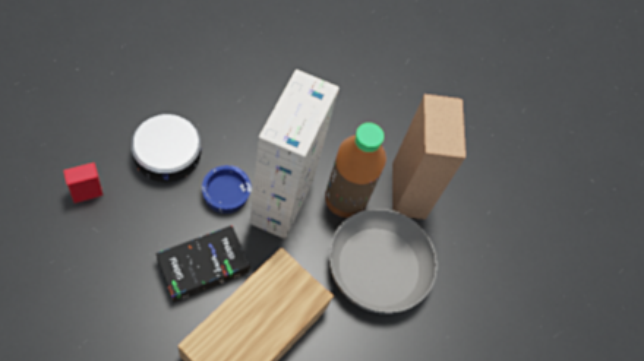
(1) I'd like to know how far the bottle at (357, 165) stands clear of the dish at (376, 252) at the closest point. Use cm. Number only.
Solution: 0.7
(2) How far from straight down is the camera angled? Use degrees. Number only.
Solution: 29
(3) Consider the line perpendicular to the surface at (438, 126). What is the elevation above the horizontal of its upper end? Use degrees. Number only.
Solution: 90
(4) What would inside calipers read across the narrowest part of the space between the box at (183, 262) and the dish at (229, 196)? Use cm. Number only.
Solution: 2.4
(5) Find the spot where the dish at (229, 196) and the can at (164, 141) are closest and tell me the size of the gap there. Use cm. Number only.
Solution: 2.1
